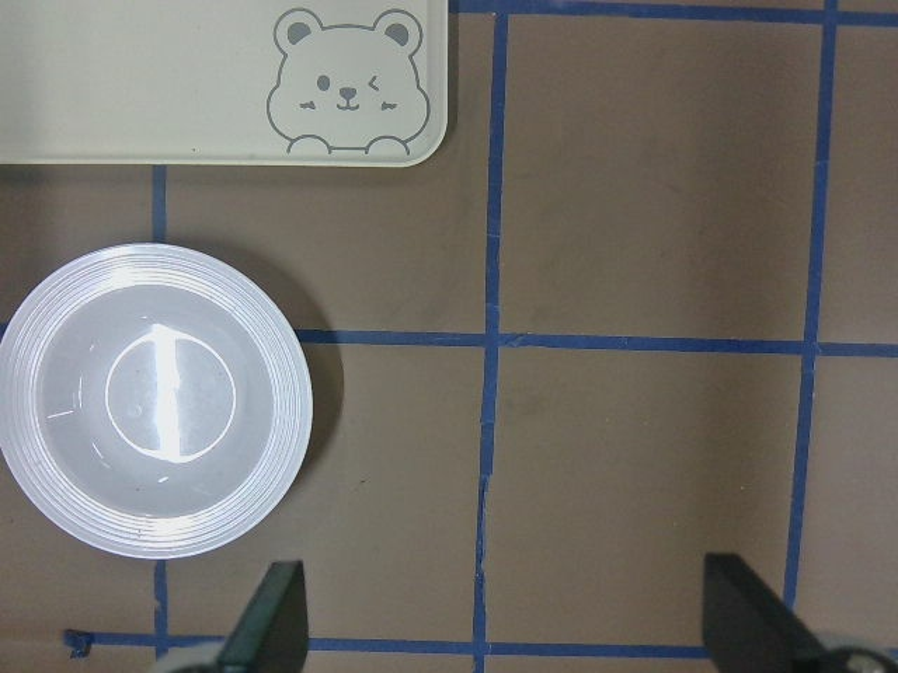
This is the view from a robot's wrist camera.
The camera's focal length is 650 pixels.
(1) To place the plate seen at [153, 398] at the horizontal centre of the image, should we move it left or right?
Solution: right
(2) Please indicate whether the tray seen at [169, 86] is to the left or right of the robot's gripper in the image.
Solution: left
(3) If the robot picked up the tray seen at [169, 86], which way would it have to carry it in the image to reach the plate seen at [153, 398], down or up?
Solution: down
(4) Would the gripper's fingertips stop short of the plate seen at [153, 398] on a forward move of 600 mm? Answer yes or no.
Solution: no
